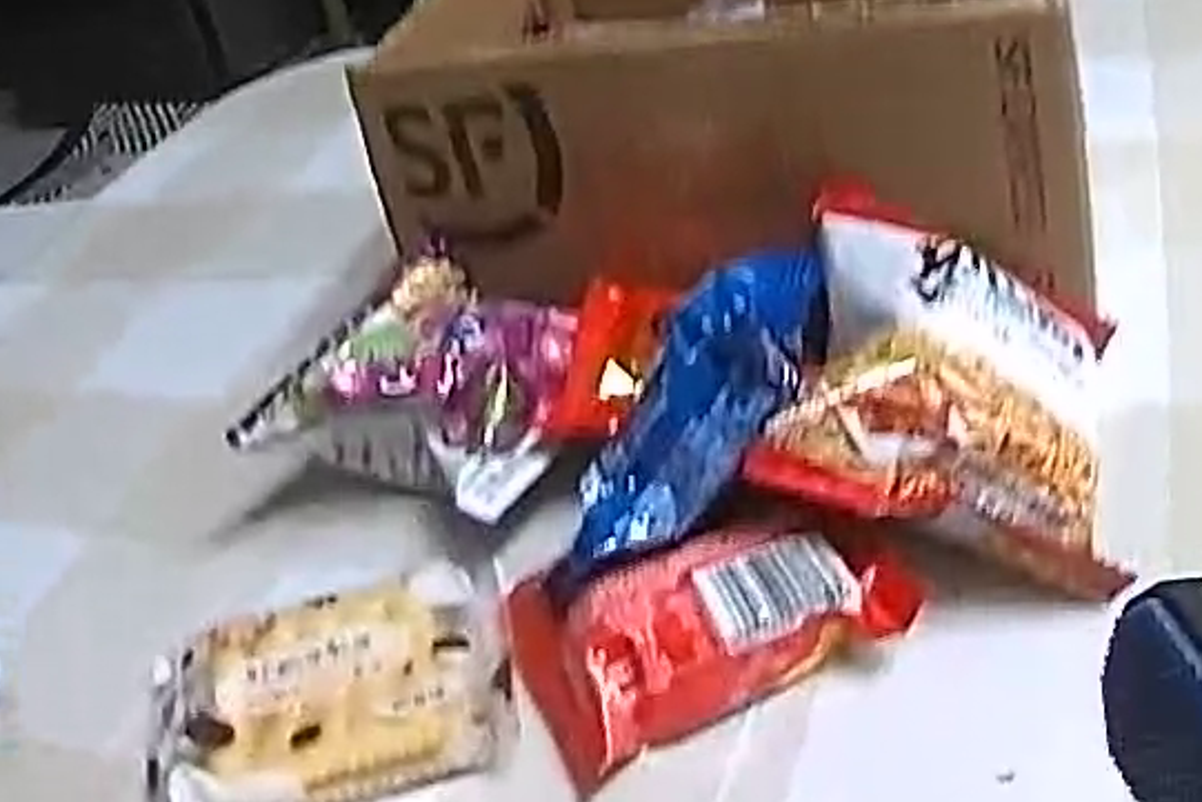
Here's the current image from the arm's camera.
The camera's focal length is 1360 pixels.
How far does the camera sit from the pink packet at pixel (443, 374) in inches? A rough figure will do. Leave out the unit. 13
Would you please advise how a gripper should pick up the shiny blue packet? Grip gently across its narrow middle.
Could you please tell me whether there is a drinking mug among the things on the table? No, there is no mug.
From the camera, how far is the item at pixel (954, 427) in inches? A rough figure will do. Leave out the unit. 11
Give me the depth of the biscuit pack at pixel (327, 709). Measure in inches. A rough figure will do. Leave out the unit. 11
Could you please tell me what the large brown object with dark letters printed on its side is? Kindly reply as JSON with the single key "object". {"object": "cardboard box"}
